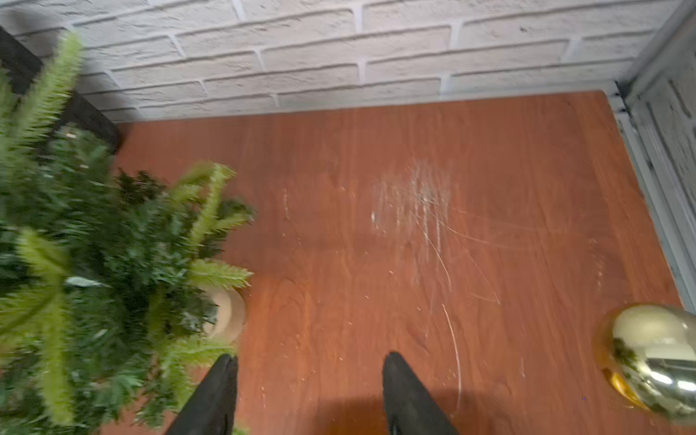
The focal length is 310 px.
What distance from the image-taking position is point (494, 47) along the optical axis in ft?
1.54

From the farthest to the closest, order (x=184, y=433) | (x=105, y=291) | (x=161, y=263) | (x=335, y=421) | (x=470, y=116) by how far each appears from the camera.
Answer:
(x=470, y=116) → (x=335, y=421) → (x=161, y=263) → (x=105, y=291) → (x=184, y=433)

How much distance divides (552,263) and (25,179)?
53.3cm

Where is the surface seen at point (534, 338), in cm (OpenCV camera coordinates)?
(21.7, 13.2, 41.0)

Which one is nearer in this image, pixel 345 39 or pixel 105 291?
pixel 105 291

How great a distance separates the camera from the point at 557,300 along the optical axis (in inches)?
16.59

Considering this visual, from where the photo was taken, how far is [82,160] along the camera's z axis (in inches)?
6.85

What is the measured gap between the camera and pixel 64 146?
16.1 centimetres

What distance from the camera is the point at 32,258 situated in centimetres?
15.6

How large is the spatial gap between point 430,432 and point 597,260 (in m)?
0.47

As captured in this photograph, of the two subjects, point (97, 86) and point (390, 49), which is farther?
point (97, 86)

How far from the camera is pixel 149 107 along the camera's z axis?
1.970ft

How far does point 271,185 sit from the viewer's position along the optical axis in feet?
1.71

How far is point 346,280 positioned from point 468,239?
0.18m

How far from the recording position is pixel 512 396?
0.39 metres

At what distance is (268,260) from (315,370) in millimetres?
159

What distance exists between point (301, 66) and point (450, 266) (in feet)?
1.22

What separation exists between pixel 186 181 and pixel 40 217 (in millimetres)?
104

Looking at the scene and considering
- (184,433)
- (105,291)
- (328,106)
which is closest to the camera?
(184,433)

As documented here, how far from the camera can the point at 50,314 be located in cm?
16.6

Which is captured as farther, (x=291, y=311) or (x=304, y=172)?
(x=304, y=172)

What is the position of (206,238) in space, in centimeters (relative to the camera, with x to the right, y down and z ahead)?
(-12.0, 1.6, 25.2)

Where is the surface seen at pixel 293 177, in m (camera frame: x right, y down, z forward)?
(-0.095, -0.065, 0.521)
